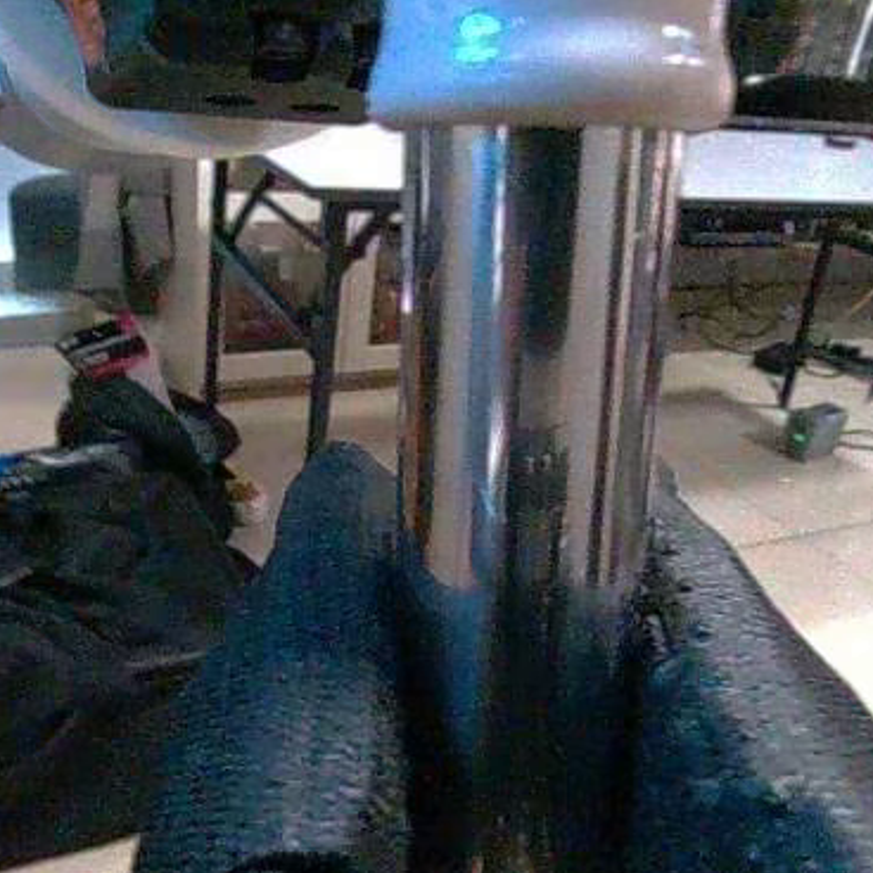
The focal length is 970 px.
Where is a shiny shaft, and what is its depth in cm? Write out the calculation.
Position in the image: (563, 463)
Opposite edges: (410, 561), (638, 570)
Apparent span = √((638 - 410)² + (570 - 561)²) = 228 px
Physical span ≈ 1.6 cm
Depth = focal length · physical span / apparent span = 970 · 1.6 / 228 = 6.8 cm
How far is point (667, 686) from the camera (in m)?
0.07
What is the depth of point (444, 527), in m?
0.07
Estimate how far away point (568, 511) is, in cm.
6.3
